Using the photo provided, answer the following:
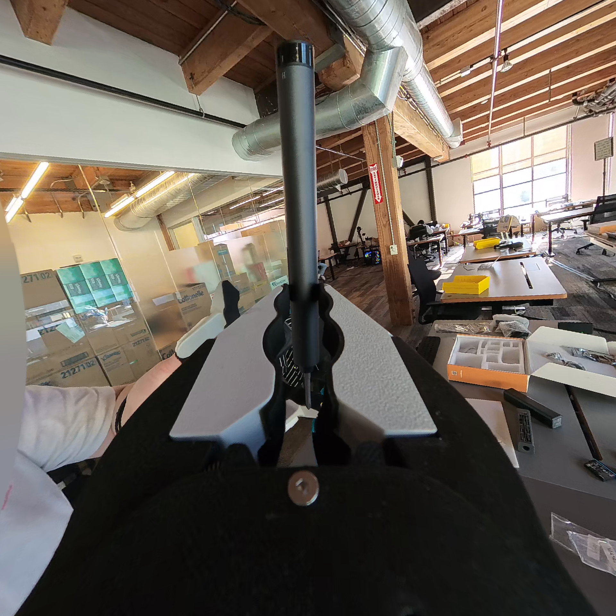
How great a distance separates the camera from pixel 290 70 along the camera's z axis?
0.339 feet

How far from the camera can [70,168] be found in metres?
3.616

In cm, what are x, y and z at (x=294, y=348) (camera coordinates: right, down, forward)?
(-0.8, 2.4, 15.3)

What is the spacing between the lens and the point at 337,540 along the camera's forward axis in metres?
0.044

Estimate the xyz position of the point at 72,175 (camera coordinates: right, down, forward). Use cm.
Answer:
(-344.8, -194.6, 379.1)

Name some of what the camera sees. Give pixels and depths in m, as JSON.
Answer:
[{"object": "white foam insert", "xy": [486, 363], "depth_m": 1.168}, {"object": "dark grey electric screwdriver", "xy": [296, 186], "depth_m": 0.118}]

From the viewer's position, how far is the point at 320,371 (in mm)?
217

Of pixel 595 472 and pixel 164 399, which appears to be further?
pixel 595 472

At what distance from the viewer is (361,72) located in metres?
2.208

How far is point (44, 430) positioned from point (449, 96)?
673.4 cm

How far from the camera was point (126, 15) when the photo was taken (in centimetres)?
202.2

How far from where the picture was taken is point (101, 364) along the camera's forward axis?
6.551 feet

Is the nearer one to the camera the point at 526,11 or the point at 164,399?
the point at 164,399

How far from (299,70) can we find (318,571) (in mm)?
150

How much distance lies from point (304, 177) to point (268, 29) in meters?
2.948

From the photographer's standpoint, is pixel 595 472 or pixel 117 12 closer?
pixel 595 472

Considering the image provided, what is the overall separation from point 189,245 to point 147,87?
150.1 cm

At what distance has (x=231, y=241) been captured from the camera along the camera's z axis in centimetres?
307.6
